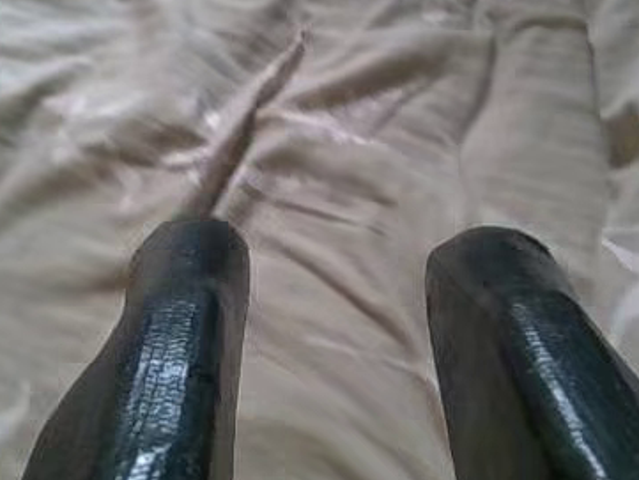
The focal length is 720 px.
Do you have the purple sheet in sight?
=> no
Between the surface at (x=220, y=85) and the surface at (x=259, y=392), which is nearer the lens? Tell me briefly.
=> Going with the surface at (x=259, y=392).
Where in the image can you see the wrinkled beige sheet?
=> (x=75, y=116)
